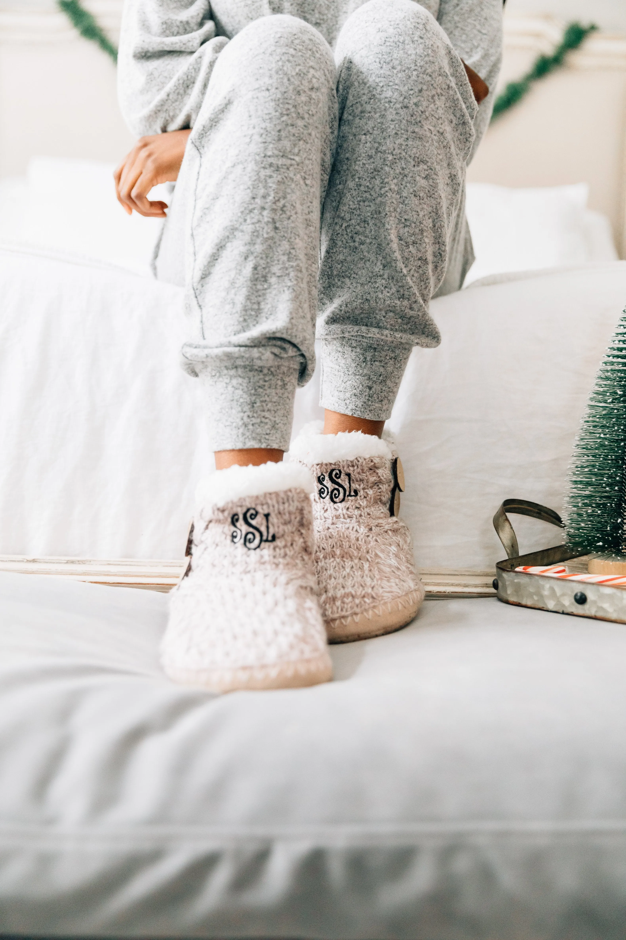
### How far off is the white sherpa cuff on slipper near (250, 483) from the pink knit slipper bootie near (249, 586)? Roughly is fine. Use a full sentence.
distance from the pink knit slipper bootie near (249, 586) to the white sherpa cuff on slipper near (250, 483) is roughly 0.10 metres

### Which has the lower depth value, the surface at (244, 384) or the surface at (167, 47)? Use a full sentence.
Of the surface at (244, 384) and the surface at (167, 47), nearest the camera position is the surface at (244, 384).

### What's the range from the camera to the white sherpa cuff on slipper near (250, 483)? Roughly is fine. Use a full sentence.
Measured from the camera, the white sherpa cuff on slipper near (250, 483) is 0.78 metres away.

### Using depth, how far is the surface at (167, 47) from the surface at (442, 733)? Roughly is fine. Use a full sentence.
The distance of the surface at (167, 47) from the surface at (442, 733) is about 1.02 metres.

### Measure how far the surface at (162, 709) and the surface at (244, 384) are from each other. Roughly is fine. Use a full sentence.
A string stretched from the surface at (162, 709) to the surface at (244, 384) would measure 0.33 metres.

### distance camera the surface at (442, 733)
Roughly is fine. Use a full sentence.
The z-distance from the camera to the surface at (442, 733) is 0.60 metres.

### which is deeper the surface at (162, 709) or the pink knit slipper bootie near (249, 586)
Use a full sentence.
Comparing how far the surface at (162, 709) and the pink knit slipper bootie near (249, 586) are from the camera, the farther is the pink knit slipper bootie near (249, 586).

